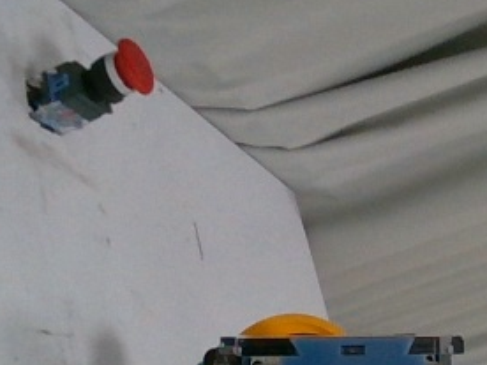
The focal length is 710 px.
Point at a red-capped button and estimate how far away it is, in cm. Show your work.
Position in the image: (134, 67)
Endpoints: (118, 45), (149, 90)
Size in pixels = sqrt((149 - 118)**2 + (90 - 45)**2) = 55 px
Physical size ~ 3.4 cm
Distance = focal length * physical size / size in pixels = 710 * 3.4 / 55 = 43.9 cm
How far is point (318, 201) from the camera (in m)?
1.033
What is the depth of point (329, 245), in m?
1.106
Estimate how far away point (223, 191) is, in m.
0.757
